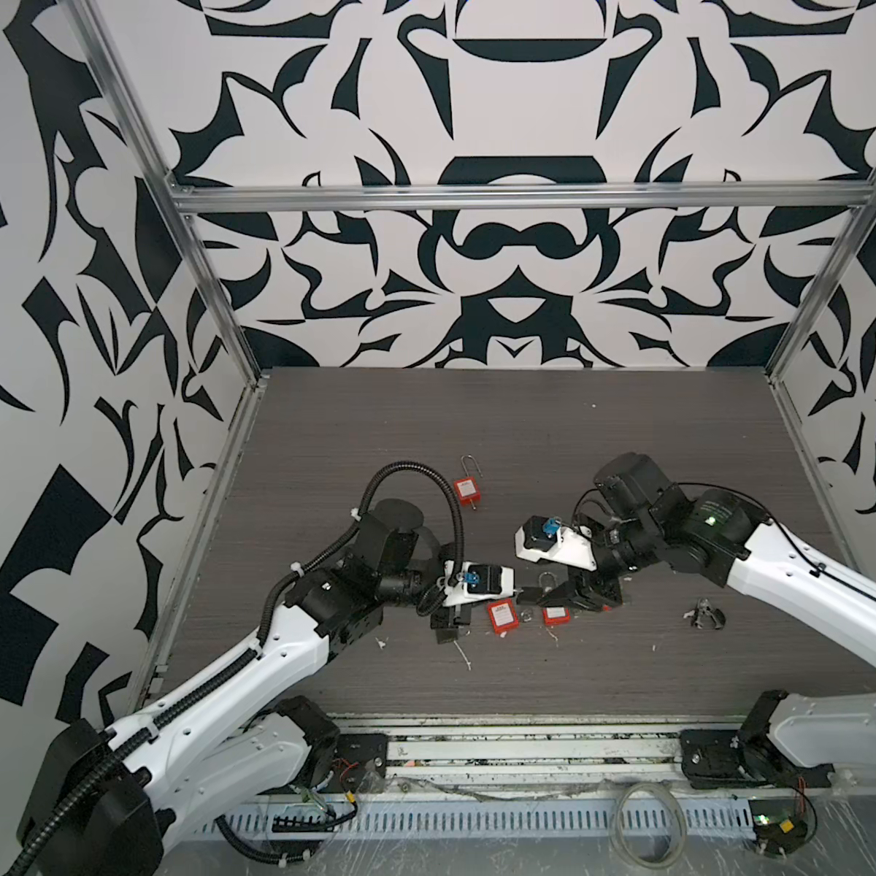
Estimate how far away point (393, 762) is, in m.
0.762
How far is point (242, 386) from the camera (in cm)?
128.1
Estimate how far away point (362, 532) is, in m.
0.597
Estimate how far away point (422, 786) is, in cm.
73.9
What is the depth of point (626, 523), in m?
0.626
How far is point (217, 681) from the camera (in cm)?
47.1
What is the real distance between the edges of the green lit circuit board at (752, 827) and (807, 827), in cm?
6.7
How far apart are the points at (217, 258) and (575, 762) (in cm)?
106.3
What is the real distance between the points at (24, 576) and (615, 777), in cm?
79.3
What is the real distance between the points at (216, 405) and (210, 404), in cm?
1.2
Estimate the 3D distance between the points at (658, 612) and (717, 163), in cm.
76.0
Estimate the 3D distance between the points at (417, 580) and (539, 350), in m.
0.732
